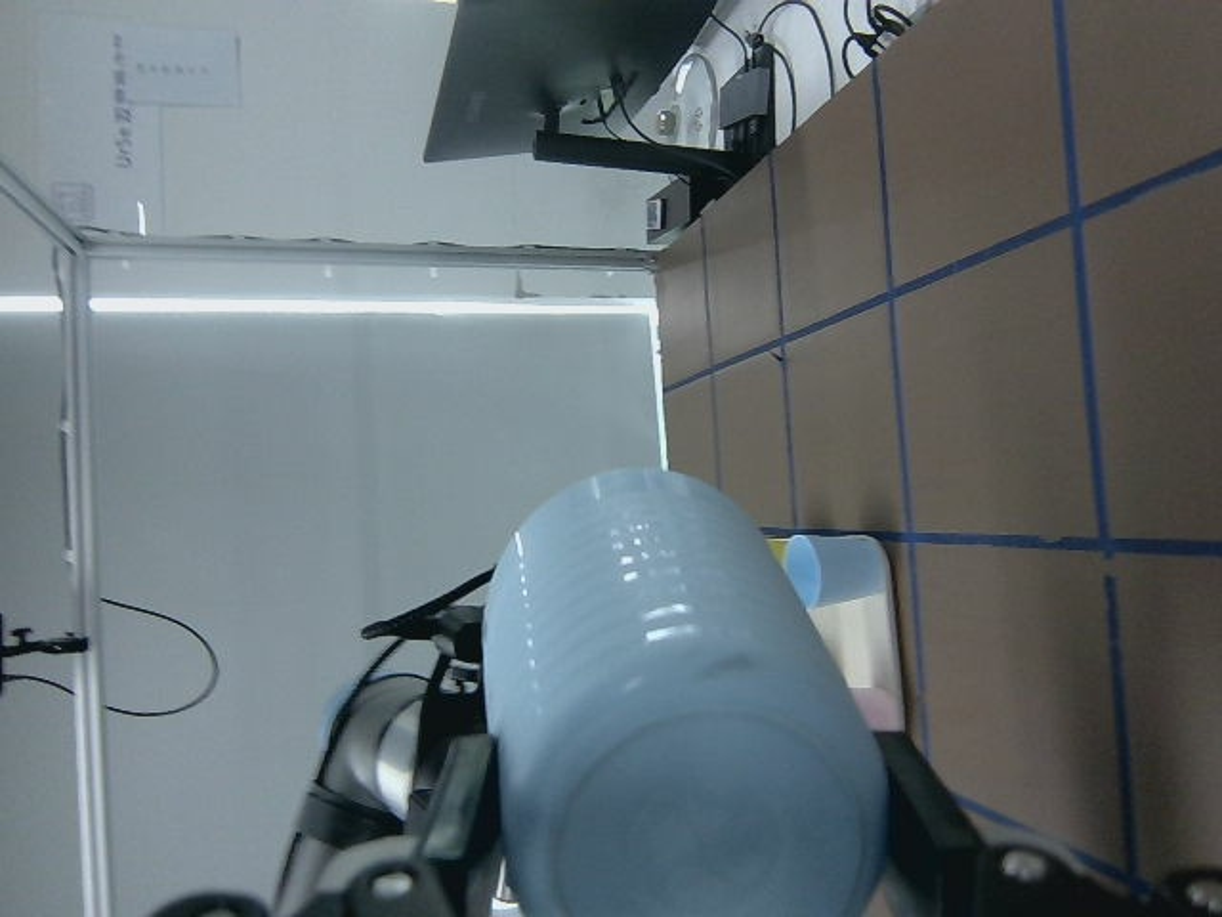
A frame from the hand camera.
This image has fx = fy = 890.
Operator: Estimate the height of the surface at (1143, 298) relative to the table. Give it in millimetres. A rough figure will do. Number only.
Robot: 0
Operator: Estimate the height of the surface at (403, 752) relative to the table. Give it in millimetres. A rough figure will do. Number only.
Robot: 490
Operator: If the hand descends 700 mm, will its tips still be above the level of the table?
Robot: No.
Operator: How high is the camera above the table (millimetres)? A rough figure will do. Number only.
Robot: 502
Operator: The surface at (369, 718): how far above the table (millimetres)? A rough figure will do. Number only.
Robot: 506
